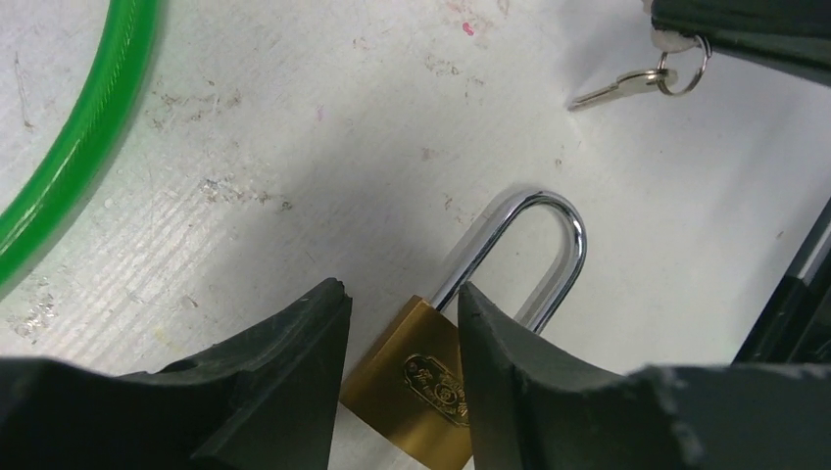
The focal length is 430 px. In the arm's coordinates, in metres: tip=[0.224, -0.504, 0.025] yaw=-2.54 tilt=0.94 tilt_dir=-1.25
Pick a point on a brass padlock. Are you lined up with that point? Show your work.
Brass padlock: pixel (402, 391)
Spot straight below the gripper: (390, 285)
Offset right in the image ≈ 0.001 m
Offset up in the image ≈ -0.034 m
Image right, in the arm's axes = (cos(yaw), sin(yaw)) = (cos(-2.54), sin(-2.54)) = (-0.824, -0.566)
Image up, in the arm's axes = (-sin(yaw), cos(yaw)) = (0.566, -0.824)
Move = offset right · image right + offset up · image up = 0.001 · (-0.824, -0.566) + (-0.034) · (0.566, -0.824) = (-0.020, 0.027) m
Goal = tip + move = (0.224, -0.504) + (-0.020, 0.027) = (0.204, -0.477) m
Length of the move = √((-0.020)² + 0.027²) = 0.034 m
Lined up (within 0.02 m)? 0.034 ≥ 0.02, so no
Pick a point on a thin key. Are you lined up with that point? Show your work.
Thin key: pixel (636, 82)
Spot straight below the gripper: (390, 285)
Offset right in the image ≈ 0.077 m
Offset up in the image ≈ 0.073 m
Image right, in the arm's axes = (cos(yaw), sin(yaw)) = (cos(-2.54), sin(-2.54)) = (-0.824, -0.566)
Image up, in the arm's axes = (-sin(yaw), cos(yaw)) = (0.566, -0.824)
Move = offset right · image right + offset up · image up = 0.077 · (-0.824, -0.566) + 0.073 · (0.566, -0.824) = (-0.022, -0.104) m
Goal = tip + move = (0.224, -0.504) + (-0.022, -0.104) = (0.202, -0.608) m
Length of the move = √((-0.022)² + (-0.104)²) = 0.106 m
Lined up (within 0.02 m)? 0.106 ≥ 0.02, so no
